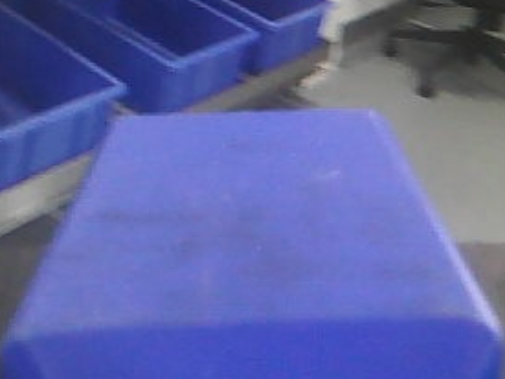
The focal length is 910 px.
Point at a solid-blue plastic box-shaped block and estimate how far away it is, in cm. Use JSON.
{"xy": [254, 343], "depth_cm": 7.4}
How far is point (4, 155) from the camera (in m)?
1.456
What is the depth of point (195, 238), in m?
0.089
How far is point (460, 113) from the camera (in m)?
2.758
